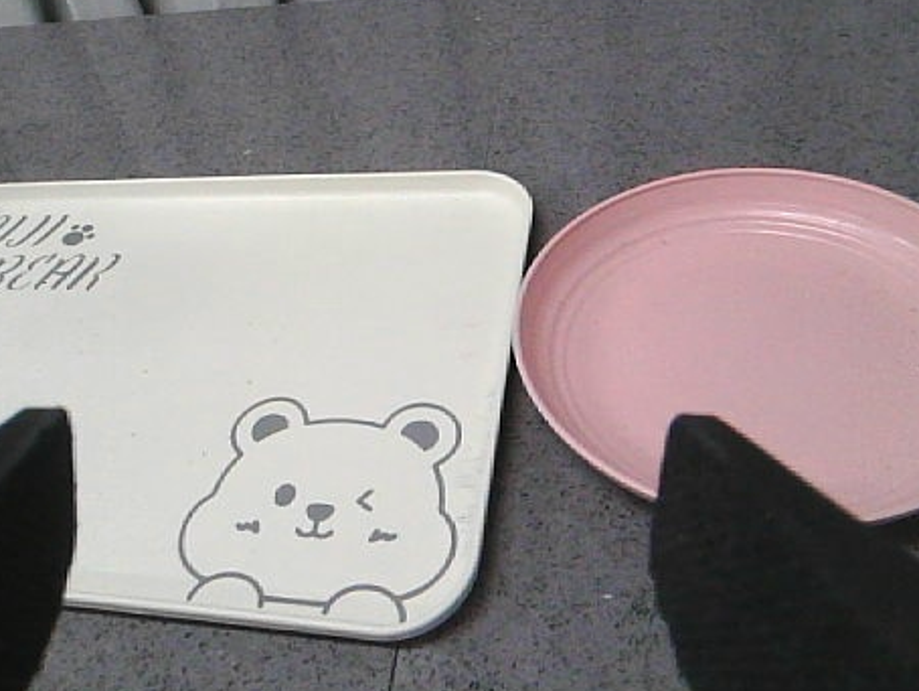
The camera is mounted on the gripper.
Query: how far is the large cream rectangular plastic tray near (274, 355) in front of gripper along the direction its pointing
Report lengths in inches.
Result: 13.1 in.
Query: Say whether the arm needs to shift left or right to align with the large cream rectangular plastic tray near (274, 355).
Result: Left.
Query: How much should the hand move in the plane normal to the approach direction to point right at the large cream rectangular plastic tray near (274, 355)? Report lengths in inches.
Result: Left by 1.8 in / down by 6.2 in.
